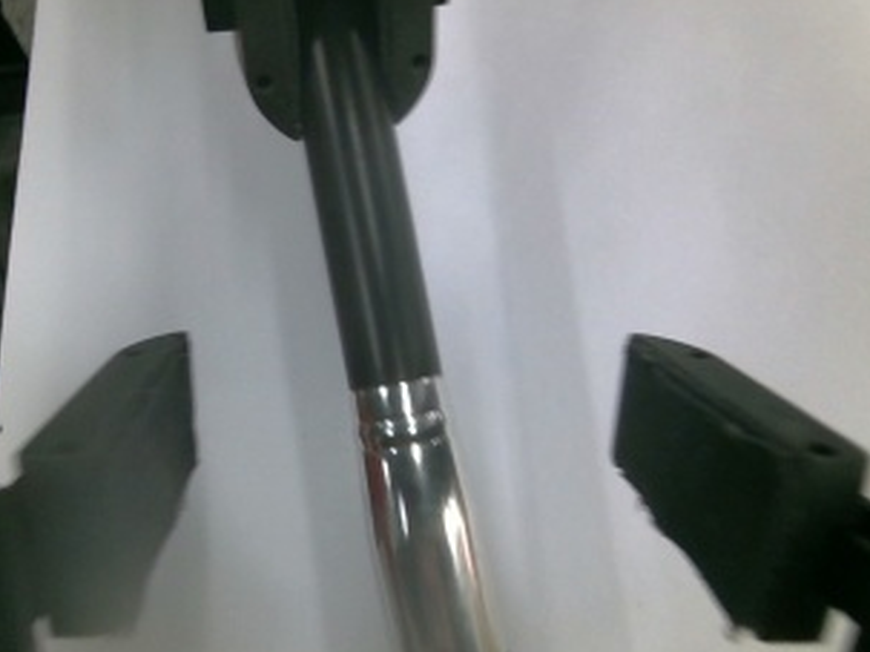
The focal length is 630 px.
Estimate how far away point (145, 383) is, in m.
0.083
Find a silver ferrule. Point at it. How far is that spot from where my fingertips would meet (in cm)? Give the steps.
Where the fingertips would meet: pixel (398, 368), depth ≈ 11.2 cm
Silver ferrule: pixel (420, 509), depth ≈ 10.0 cm
Ahead = object depth - fingertip depth = 10.0 - 11.2 = -1.2 cm
Right of the fingertips ≈ 0.3 cm
Down from the fingertips ≈ 2.2 cm
Distance = √(ahead² + right² + down²) = √((-1.2)² + 0.3² + 2.2²) = 2.5 cm
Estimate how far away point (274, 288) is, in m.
0.184
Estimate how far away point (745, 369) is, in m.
0.169
